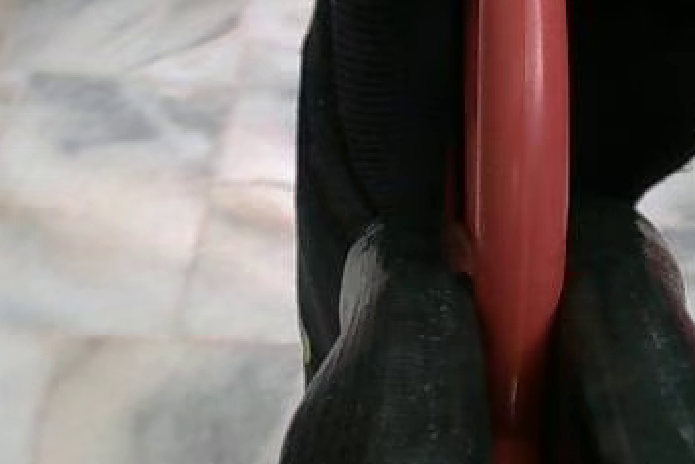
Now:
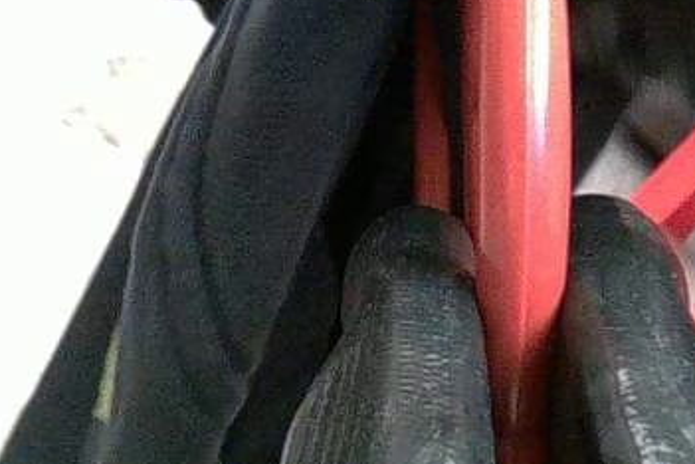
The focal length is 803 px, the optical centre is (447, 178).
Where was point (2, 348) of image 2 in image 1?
[253, 169]
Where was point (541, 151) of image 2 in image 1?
moved
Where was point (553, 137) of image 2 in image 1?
moved
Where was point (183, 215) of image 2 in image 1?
moved
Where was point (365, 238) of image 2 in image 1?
on the gripper
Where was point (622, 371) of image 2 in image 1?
on the gripper
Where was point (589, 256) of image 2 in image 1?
on the gripper
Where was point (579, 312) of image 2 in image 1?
on the gripper
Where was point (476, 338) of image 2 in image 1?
on the gripper
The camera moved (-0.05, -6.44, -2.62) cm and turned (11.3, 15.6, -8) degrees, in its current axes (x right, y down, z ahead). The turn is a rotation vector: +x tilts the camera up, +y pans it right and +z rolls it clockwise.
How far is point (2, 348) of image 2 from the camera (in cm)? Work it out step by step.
In image 1: (253, 169)
Lens distortion: small
Without the rotation = (253, 169) rotated by (-11.3, -15.6, 8) degrees = (-15, 290)
Parallax in y = 290 − 348 = -58 px
Pixels from centre = 290 − 178 = 112 px
Depth = (focal length × move down − pixels from centre × move ahead) ÷ parallax = (803 × (-6.44) − 112 × (-2.62)) ÷ (-58) = (-5171.32 − (-293.44)) ÷ (-58) = -4877.88 ÷ (-58) = 84.1 cm
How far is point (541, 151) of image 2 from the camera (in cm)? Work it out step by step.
In image 1: it moved, so can't triangulate
Estimated depth ≈ 7.3 cm
